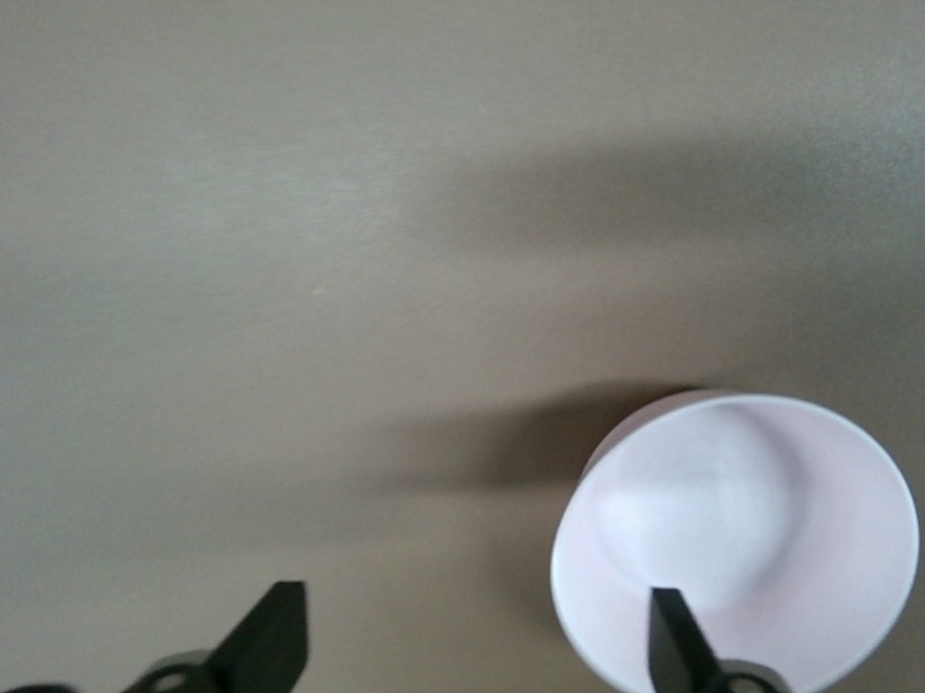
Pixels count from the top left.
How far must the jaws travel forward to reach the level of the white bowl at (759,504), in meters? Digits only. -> 0.079
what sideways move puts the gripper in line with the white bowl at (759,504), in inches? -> 4.1 right
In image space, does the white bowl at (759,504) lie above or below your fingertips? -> above
